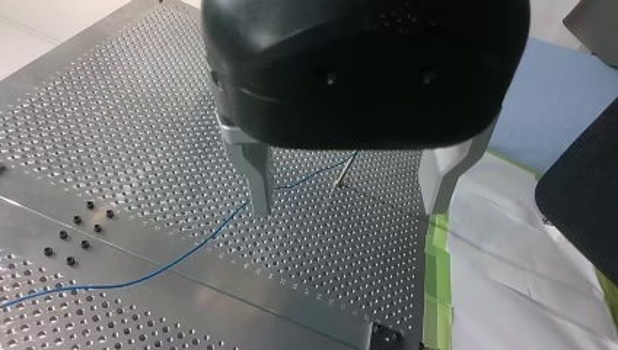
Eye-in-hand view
- camera to the spot at pixel column 599, row 267 distance pls
- 38.6 in
- dist the spot at pixel column 105, row 203 to the spot at pixel column 512, row 308?
- 28.0 in
- I'd like to know the distance between the spot at pixel column 19, row 110 and the spot at pixel column 593, row 79.
- 59.3 in
- Is the spot at pixel column 105, row 203 more in the foreground than the spot at pixel column 512, row 308? Write 1 for yes and 0 for no.
- 1
- Give me the range from the camera to the spot at pixel column 419, row 327.
- 27.4 in
